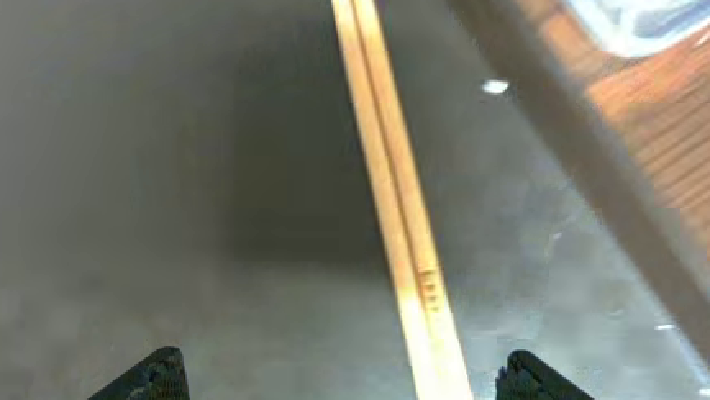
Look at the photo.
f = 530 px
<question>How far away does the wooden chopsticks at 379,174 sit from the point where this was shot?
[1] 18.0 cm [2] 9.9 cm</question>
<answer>1</answer>
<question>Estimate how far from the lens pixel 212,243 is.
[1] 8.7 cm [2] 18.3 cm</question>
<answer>2</answer>
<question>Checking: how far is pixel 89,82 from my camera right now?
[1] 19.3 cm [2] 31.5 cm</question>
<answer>1</answer>
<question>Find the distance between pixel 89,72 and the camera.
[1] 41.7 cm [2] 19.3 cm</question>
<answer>2</answer>
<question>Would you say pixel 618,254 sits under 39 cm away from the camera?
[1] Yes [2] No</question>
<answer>1</answer>
